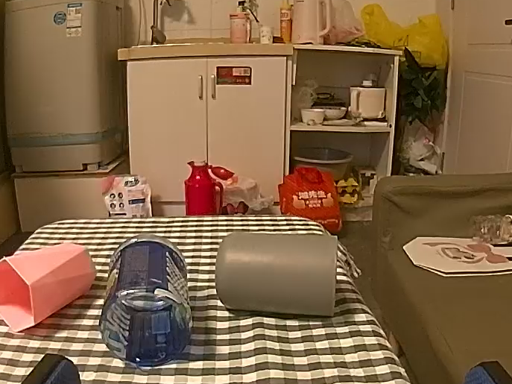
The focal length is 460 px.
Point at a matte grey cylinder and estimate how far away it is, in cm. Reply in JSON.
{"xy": [264, 273], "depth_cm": 38.0}
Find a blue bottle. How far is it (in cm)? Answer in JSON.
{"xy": [147, 310], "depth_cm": 31.6}
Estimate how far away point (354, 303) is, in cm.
42.2
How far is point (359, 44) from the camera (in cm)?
199.2
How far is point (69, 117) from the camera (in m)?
1.79
